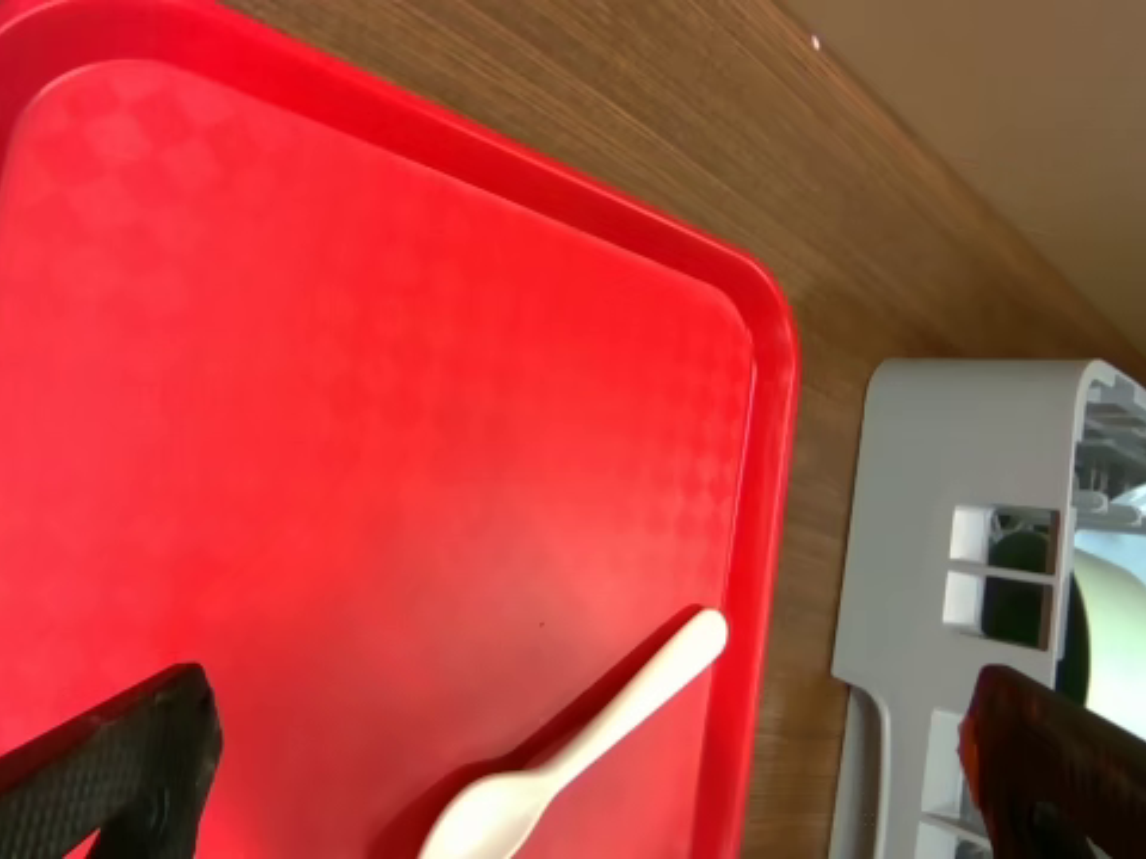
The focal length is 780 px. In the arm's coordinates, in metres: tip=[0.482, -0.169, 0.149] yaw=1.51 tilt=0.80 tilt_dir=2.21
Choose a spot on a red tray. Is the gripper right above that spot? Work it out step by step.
Red tray: at (323, 416)
Going straight down, the gripper lands at: (250, 555)
Gap right in the picture ≈ 0.020 m
Gap up in the picture ≈ 0.040 m
Picture right, in the arm's axes = (cos(yaw), sin(yaw)) = (cos(1.51), sin(1.51)) = (0.061, 0.998)
Picture up, in the arm's axes = (-sin(yaw), cos(yaw)) = (-0.998, 0.061)
Move = gap right × picture right + gap up × picture up = 0.020 × (0.061, 0.998) + 0.040 × (-0.998, 0.061) = (-0.039, 0.022) m
Goal = tip + move = (0.482, -0.169) + (-0.039, 0.022) = (0.443, -0.147) m
Length of the move = √((-0.039)² + 0.022²) = 0.045 m
Lined up (within 0.02 m)? 0.045 ≥ 0.02, so no
